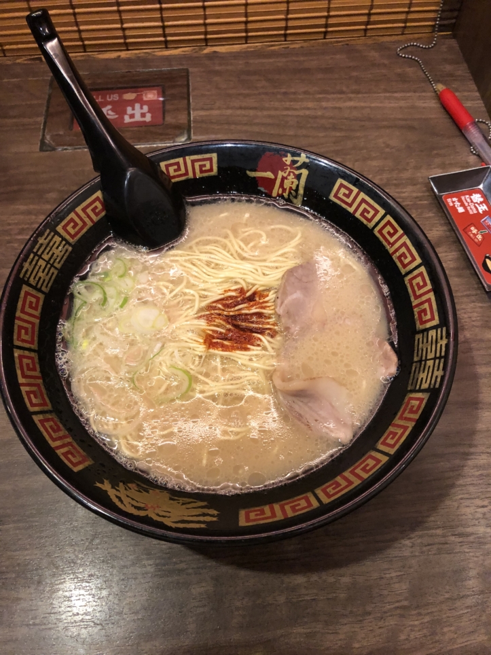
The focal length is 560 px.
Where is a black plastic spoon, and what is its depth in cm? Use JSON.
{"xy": [113, 155], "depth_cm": 27.1}
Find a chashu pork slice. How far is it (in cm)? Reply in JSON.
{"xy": [317, 405], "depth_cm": 25.7}
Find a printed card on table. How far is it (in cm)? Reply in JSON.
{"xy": [131, 106], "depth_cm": 37.3}
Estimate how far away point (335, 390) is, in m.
0.262
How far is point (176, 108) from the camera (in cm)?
37.2
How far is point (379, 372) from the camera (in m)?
0.267
